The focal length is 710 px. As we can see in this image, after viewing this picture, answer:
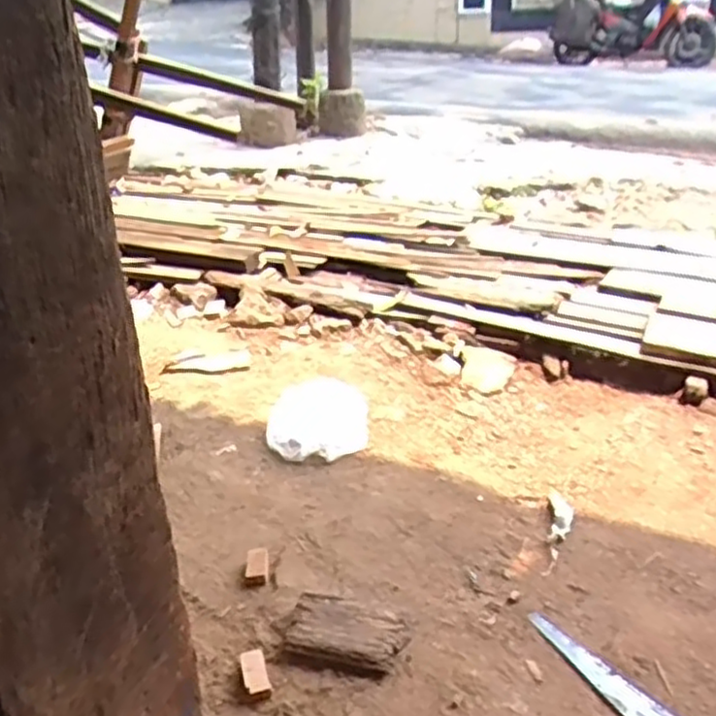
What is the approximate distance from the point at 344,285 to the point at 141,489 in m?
1.70

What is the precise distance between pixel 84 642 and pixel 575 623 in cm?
83.4

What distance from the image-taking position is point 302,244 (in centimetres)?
217.4

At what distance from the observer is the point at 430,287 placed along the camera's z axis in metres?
2.01

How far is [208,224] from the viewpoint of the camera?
2437 mm

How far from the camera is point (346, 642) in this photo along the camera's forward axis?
0.98 metres

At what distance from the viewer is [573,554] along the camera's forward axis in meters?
1.13

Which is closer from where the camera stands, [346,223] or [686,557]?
[686,557]

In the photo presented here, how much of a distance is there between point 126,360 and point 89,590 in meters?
0.11

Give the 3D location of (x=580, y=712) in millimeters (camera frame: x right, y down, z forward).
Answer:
(272, 434, 871)

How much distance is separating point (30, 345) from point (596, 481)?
119.3cm

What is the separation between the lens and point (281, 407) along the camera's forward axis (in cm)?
145.3

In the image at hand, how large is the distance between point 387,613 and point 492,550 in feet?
0.74

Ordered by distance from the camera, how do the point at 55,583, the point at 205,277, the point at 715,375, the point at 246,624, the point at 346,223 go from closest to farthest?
the point at 55,583
the point at 246,624
the point at 715,375
the point at 205,277
the point at 346,223

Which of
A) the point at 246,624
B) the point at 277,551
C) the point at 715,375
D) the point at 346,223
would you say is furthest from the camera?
the point at 346,223

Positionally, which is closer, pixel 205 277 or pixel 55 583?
pixel 55 583

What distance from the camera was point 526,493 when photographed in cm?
127.3

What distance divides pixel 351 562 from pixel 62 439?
868mm

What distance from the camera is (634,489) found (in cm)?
125.7

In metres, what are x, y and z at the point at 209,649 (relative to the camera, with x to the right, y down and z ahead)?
(-0.208, 0.407, 0.994)

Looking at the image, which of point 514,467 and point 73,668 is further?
point 514,467

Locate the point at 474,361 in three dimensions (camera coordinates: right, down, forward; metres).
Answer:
(0.281, 0.008, 1.711)

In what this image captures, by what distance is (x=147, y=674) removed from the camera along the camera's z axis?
0.39m
